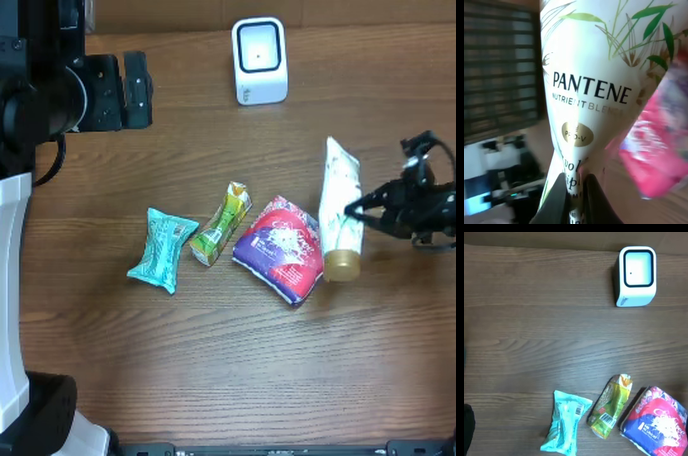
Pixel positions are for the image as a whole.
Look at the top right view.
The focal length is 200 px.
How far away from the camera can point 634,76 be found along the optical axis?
81 mm

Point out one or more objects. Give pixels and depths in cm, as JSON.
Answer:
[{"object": "tube", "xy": [584, 81], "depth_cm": 8.0}]

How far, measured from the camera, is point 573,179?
3.27 inches

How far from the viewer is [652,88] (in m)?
0.086

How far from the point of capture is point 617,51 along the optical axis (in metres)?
0.079

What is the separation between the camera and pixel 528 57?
56.9cm

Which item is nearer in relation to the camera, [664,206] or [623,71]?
[623,71]

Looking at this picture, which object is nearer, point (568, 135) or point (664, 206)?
point (568, 135)

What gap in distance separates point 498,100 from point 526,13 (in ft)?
0.805

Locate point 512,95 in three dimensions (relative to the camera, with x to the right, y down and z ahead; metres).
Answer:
(-0.180, -0.047, 0.574)

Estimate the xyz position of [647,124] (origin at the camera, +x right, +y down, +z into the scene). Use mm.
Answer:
(64, 12, 182)

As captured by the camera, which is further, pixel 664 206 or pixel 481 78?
pixel 481 78

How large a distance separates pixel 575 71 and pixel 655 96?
0.116 metres

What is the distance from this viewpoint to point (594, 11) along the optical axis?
0.260ft

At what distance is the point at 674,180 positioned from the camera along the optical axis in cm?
18.8

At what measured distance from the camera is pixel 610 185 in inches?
13.98

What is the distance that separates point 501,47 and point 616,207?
17.97 inches

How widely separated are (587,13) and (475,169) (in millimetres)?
3767
